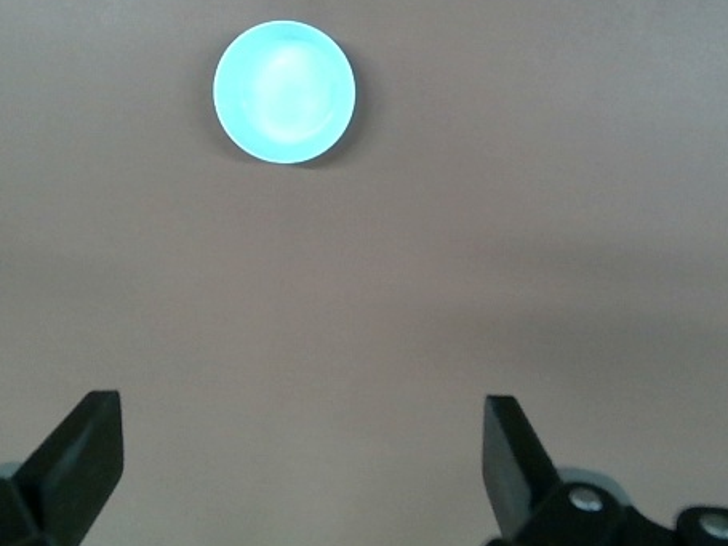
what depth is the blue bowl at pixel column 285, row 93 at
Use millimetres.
560 mm
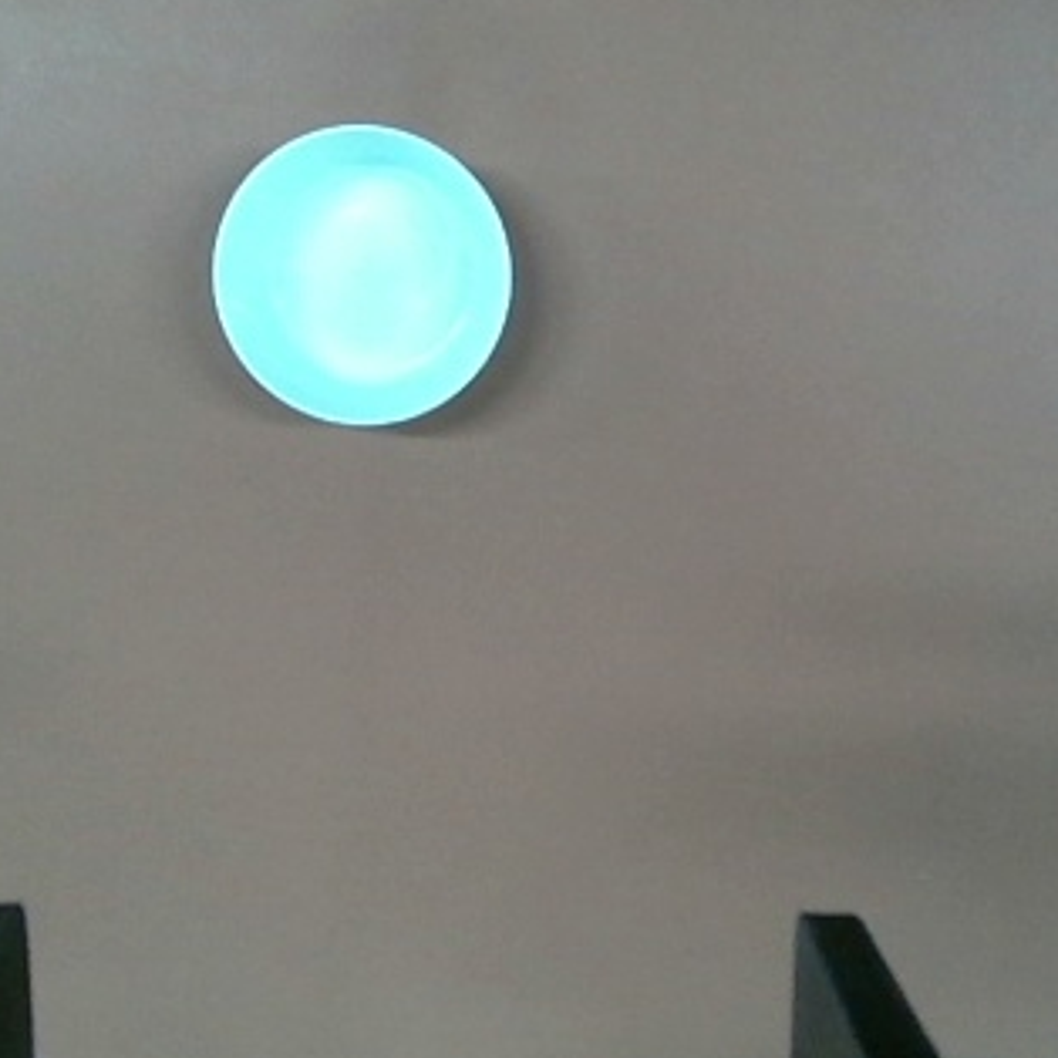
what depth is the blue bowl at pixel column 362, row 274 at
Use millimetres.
560 mm
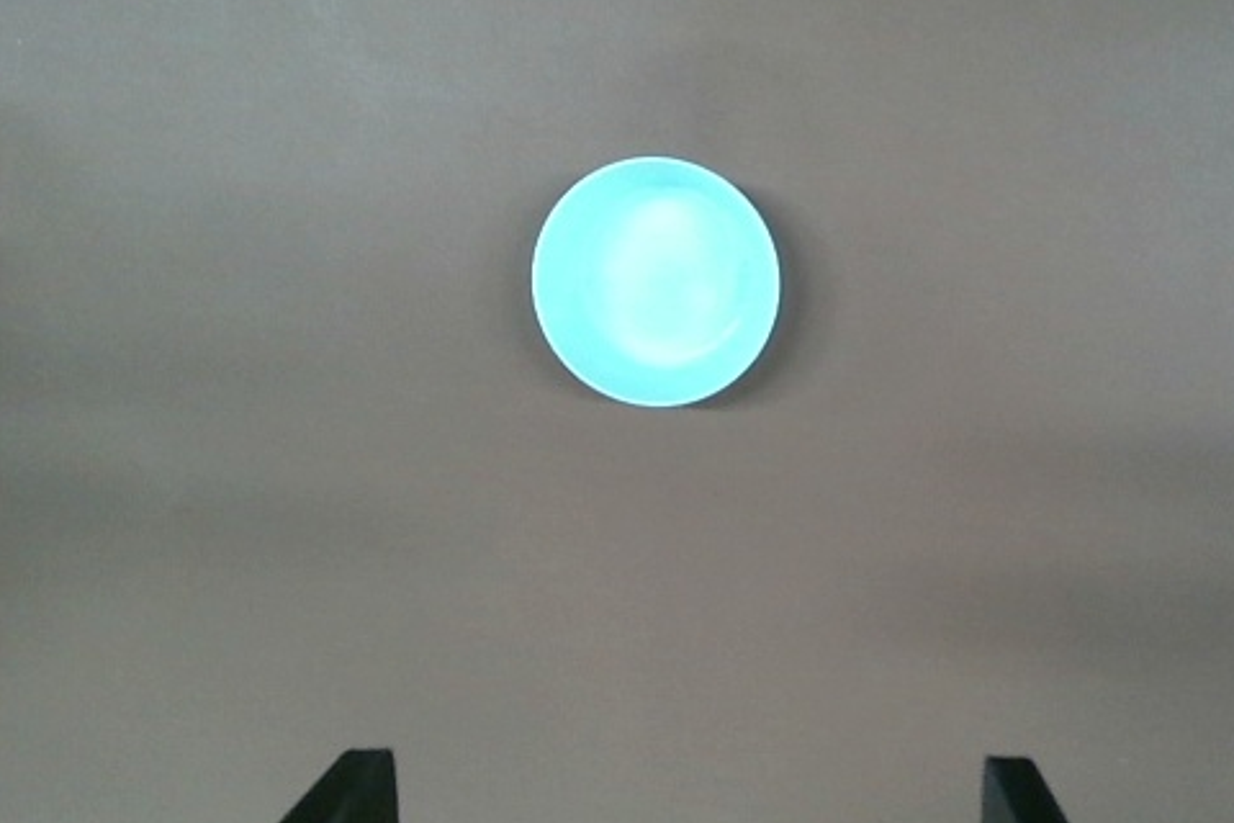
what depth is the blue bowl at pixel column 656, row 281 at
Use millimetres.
517 mm
